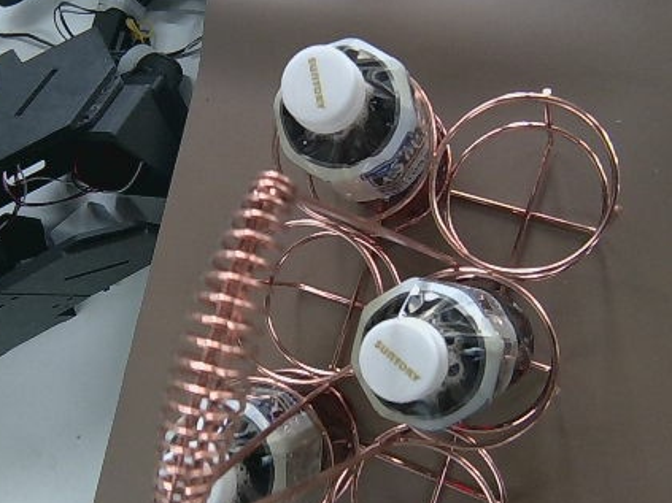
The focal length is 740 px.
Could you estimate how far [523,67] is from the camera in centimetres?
47.9

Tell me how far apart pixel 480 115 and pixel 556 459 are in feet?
0.720

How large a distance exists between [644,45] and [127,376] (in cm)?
40.6

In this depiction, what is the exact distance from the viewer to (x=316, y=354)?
1.633 ft

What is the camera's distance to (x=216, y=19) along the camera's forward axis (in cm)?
53.3

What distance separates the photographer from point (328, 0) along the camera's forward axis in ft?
1.688

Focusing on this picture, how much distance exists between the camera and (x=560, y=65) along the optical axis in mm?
473

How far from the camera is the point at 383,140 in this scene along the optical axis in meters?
0.315

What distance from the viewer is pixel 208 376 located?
0.241 metres

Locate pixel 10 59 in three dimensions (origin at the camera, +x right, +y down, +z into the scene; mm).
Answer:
(-264, -157, 588)

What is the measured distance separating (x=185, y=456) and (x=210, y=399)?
2.1 centimetres

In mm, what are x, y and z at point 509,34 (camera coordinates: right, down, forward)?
(109, -138, 483)

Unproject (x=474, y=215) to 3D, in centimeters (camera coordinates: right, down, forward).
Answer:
(8.8, -2.3, 48.1)

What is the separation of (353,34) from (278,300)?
0.618 ft

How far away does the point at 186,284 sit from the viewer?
0.525 m

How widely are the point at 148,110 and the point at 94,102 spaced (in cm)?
3.8

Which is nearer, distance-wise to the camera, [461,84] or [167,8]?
[461,84]

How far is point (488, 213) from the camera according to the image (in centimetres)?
47.9

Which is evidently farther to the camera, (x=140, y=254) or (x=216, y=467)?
(x=140, y=254)

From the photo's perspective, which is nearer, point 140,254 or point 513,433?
point 513,433

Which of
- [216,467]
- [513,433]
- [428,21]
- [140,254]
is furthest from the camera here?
[140,254]

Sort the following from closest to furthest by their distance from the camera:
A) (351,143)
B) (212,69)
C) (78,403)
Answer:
(351,143), (212,69), (78,403)

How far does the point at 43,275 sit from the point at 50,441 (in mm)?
217
